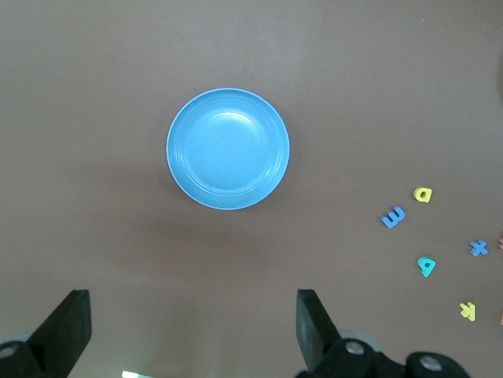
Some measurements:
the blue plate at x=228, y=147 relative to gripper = right 2.9 centimeters / up 5.4 centimeters / forward 42.1 centimeters
